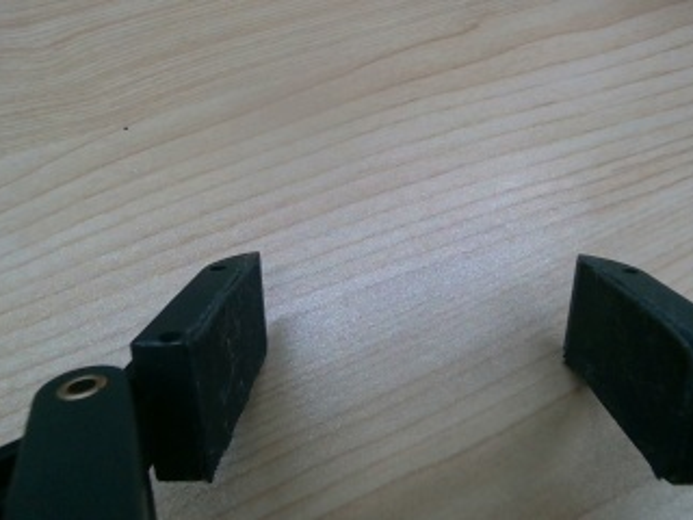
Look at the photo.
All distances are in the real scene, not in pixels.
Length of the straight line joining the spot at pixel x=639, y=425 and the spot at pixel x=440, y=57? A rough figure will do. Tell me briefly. Looks like 5 in.
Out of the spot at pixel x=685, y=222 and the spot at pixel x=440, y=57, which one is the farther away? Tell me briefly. The spot at pixel x=440, y=57, by depth.
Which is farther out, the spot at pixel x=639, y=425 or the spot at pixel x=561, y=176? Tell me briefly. The spot at pixel x=561, y=176 is the farther one.
